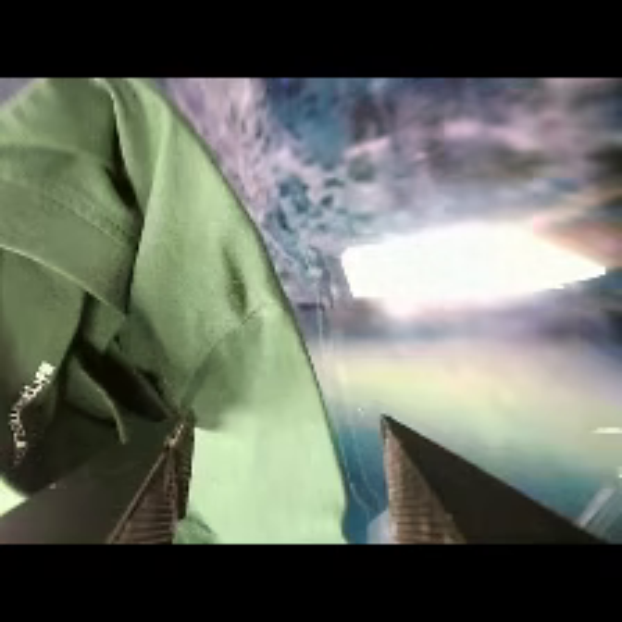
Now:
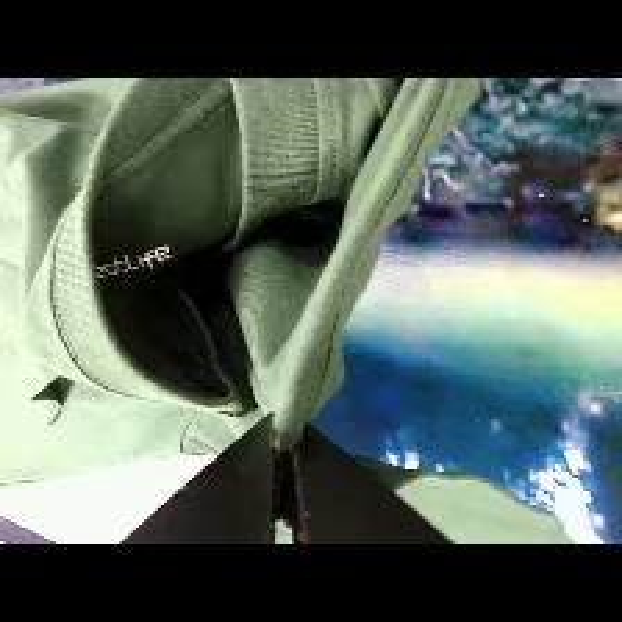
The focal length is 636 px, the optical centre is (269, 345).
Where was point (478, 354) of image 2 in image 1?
hidden
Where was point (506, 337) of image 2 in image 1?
hidden
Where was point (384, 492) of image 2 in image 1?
on the gripper
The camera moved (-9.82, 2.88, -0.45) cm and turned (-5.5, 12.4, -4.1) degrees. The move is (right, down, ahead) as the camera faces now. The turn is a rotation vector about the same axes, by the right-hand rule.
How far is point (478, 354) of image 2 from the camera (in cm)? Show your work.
In image 1: hidden, so can't triangulate
Depth ~ 27.9 cm
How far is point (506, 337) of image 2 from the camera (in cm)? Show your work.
In image 1: hidden, so can't triangulate
Depth ~ 26.9 cm
